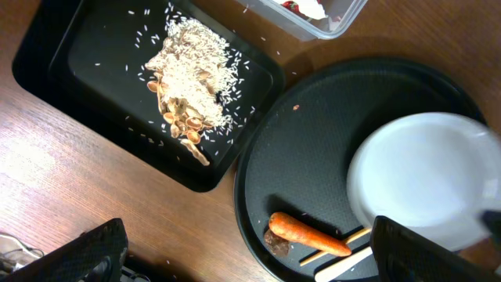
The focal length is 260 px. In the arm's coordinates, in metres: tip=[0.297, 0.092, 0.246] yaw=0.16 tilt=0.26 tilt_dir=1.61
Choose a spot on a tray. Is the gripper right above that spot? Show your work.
Tray: pixel (368, 91)
Spot straight below the gripper: (245, 130)
Offset right in the picture ≈ 0.163 m
Offset up in the picture ≈ 0.053 m
Picture right, in the arm's axes = (cos(yaw), sin(yaw)) = (cos(0.16), sin(0.16)) = (0.987, 0.159)
Picture up, in the arm's axes = (-sin(yaw), cos(yaw)) = (-0.159, 0.987)
Move = offset right × picture right + offset up × picture up = 0.163 × (0.987, 0.159) + 0.053 × (-0.159, 0.987) = (0.152, 0.078) m
Target = tip + move = (0.297, 0.092) + (0.152, 0.078) = (0.449, 0.170) m
Length of the move = √(0.152² + 0.078²) = 0.171 m
Lined up (within 0.02 m)? 0.171 ≥ 0.02, so no
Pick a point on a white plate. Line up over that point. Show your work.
White plate: pixel (425, 171)
Spot straight below the gripper: (245, 130)
Offset right in the picture ≈ 0.253 m
Offset up in the picture ≈ -0.057 m
Picture right, in the arm's axes = (cos(yaw), sin(yaw)) = (cos(0.16), sin(0.16)) = (0.987, 0.159)
Picture up, in the arm's axes = (-sin(yaw), cos(yaw)) = (-0.159, 0.987)
Move = offset right × picture right + offset up × picture up = 0.253 × (0.987, 0.159) + (-0.057) × (-0.159, 0.987) = (0.259, -0.016) m
Target = tip + move = (0.297, 0.092) + (0.259, -0.016) = (0.556, 0.076) m
Length of the move = √(0.259² + (-0.016)²) = 0.259 m
Lined up already (within 0.02 m)? 0.259 ≥ 0.02, so no
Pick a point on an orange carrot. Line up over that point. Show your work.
Orange carrot: pixel (287, 227)
Spot straight below the gripper: (245, 130)
Offset right in the picture ≈ 0.059 m
Offset up in the picture ≈ -0.135 m
Picture right, in the arm's axes = (cos(yaw), sin(yaw)) = (cos(0.16), sin(0.16)) = (0.987, 0.159)
Picture up, in the arm's axes = (-sin(yaw), cos(yaw)) = (-0.159, 0.987)
Move = offset right × picture right + offset up × picture up = 0.059 × (0.987, 0.159) + (-0.135) × (-0.159, 0.987) = (0.080, -0.124) m
Target = tip + move = (0.297, 0.092) + (0.080, -0.124) = (0.377, -0.032) m
Length of the move = √(0.080² + (-0.124)²) = 0.148 m
Lined up already (within 0.02 m)? 0.148 ≥ 0.02, so no
